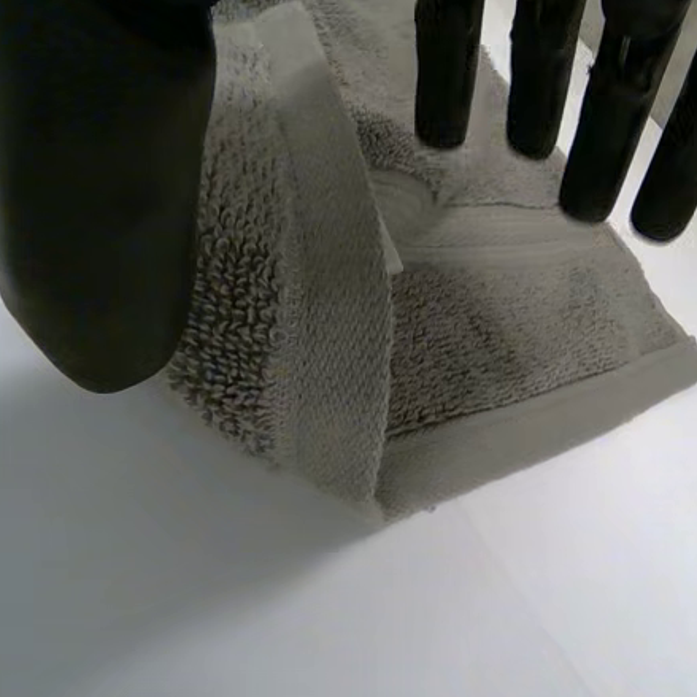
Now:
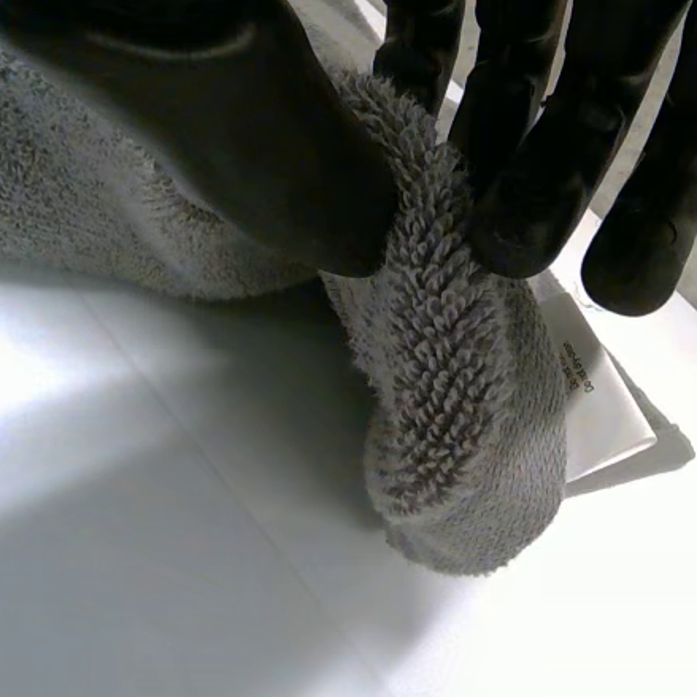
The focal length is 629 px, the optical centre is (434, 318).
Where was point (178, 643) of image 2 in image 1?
[377, 565]
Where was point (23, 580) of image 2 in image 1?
[254, 495]
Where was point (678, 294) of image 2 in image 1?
out of view
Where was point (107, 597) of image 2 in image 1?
[319, 518]
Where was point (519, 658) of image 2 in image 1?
[653, 613]
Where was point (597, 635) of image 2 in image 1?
out of view
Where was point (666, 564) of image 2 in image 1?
out of view
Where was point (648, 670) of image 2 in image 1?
out of view
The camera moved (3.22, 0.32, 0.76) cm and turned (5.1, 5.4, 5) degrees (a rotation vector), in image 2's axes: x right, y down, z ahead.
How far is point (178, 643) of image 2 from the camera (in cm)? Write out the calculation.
In image 1: (377, 565)
Lens distortion: small
Without the rotation = (377, 565) rotated by (-5.1, -5.4, -5) degrees = (339, 643)
Shift in x = 339 - 178 = 161 px
Pixels from centre = 339 - 434 = -95 px
Depth = (focal length * move right - pixels from centre * move ahead) / shift = (629 * 3.22 - (-95) * 0.76) / 161 = (2025.38 - (-72.2)) / 161 = 2097.58 / 161 = 13.0 cm
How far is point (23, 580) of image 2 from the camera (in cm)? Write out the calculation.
In image 1: (254, 495)
Lens distortion: small
Without the rotation = (254, 495) rotated by (-5.1, -5.4, -5) degrees = (201, 583)
Shift in x = 201 - 23 = 178 px
Pixels from centre = 201 - 434 = -233 px
Depth = (focal length * move right - pixels from centre * move ahead) / shift = (629 * 3.22 - (-233) * 0.76) / 178 = (2025.38 - (-177.08)) / 178 = 2202.46 / 178 = 12.4 cm
